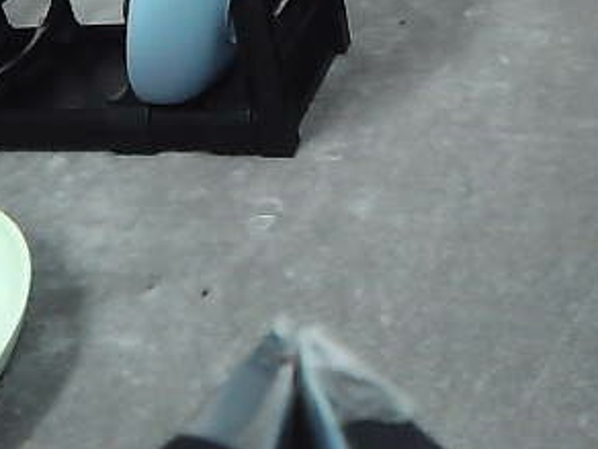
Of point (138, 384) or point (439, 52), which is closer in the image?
point (138, 384)

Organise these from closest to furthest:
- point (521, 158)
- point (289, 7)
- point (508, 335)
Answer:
1. point (508, 335)
2. point (521, 158)
3. point (289, 7)

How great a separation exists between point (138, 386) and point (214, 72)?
157mm

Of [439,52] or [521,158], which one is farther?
[439,52]

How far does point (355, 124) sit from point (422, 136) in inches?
1.40

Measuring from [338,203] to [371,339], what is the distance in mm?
83

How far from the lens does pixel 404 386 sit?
0.969 feet

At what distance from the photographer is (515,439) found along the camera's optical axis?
0.892 feet

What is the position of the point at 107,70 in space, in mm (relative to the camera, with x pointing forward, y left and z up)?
(515, 108, 87)

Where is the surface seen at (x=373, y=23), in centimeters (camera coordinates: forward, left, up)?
(52.0, -4.3, 11.5)

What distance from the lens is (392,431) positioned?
0.100 m

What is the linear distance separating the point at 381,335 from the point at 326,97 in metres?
0.178

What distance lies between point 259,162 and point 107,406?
0.146 meters

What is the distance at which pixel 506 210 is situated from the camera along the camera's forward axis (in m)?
0.359

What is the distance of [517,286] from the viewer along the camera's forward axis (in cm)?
32.3

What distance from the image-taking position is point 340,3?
490mm

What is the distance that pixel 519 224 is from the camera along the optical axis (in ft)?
1.150

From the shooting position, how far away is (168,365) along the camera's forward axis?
0.323 meters

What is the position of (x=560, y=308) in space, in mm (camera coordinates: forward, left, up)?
(311, -87, -28)

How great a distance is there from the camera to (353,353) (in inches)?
12.25

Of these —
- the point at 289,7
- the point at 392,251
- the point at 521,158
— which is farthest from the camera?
the point at 289,7

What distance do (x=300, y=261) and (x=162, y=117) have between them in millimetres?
116

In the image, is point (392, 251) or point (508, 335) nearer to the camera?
point (508, 335)
